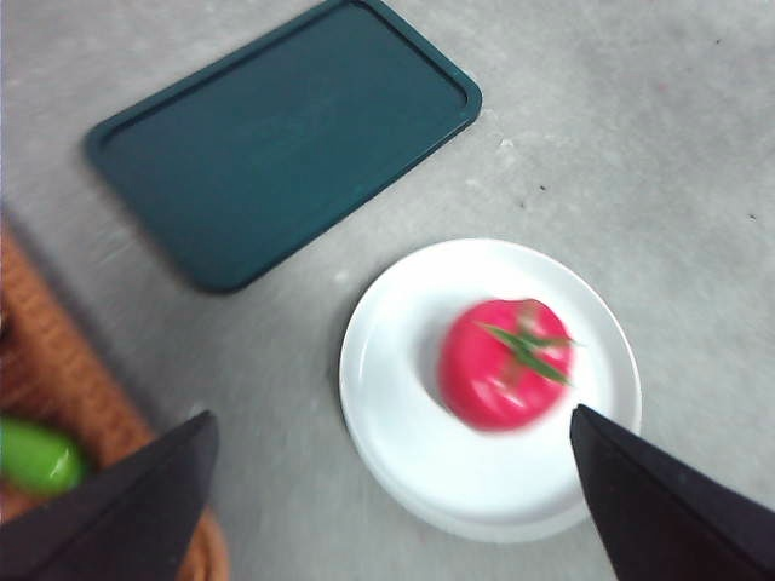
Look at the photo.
Tell me how much farther the gripper must advance to line up with the plate at pixel 506,487.
Answer:
161 millimeters
How far does the hand have to reach forward to get level with the green pepper?
Answer:
120 millimeters
The tomato at pixel 506,350: nearer than 100 millimeters to the end effector's fingertips? (Y/N)
Answer:
N
